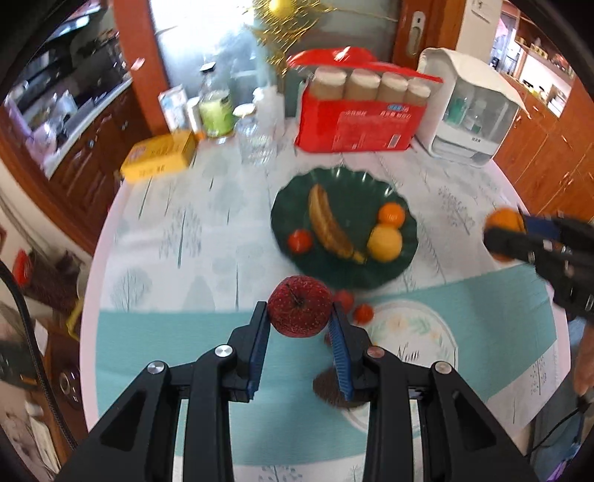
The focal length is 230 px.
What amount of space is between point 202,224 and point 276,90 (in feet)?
1.07

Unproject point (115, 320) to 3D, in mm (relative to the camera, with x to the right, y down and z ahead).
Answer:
(-306, 117, 284)

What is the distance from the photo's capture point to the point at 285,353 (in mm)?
278

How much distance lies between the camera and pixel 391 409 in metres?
0.05

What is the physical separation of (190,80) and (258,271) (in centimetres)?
52.8

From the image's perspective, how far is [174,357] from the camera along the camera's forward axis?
10.51 inches

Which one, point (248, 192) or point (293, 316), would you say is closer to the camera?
point (293, 316)

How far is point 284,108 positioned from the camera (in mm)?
446

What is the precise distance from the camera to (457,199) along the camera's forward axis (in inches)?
16.39

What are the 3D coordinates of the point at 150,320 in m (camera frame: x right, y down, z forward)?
(-0.226, 0.107, 0.290)

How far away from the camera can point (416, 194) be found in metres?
0.42

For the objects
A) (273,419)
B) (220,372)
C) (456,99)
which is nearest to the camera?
(220,372)

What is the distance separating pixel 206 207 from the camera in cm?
39.2

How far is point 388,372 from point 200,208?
407mm

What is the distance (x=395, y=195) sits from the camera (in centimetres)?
38.1

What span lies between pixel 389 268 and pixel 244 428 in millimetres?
305

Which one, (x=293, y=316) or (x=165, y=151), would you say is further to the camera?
(x=165, y=151)

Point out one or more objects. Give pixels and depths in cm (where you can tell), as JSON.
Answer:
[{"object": "glossy dark green plate", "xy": [405, 237]}, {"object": "smooth printed tablecloth", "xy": [178, 230], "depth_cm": 36.9}]
